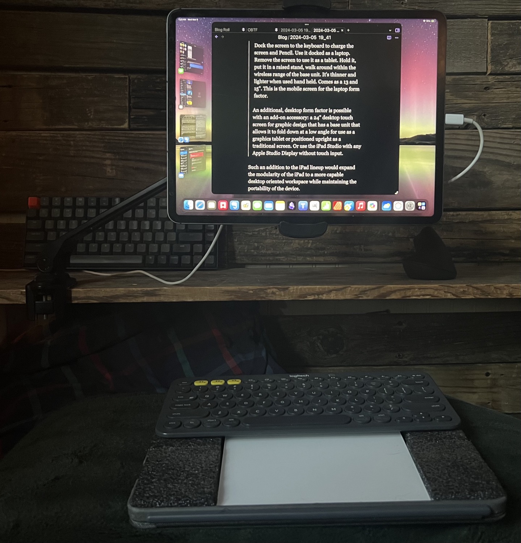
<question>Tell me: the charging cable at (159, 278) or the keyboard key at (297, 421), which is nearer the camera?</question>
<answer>keyboard key</answer>
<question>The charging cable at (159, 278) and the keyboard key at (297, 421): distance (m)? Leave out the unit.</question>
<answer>0.255</answer>
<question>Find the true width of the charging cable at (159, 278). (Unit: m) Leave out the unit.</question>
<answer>0.004</answer>
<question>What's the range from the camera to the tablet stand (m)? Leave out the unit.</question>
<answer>0.820</answer>
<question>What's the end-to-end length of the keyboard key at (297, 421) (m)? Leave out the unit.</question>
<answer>0.096</answer>
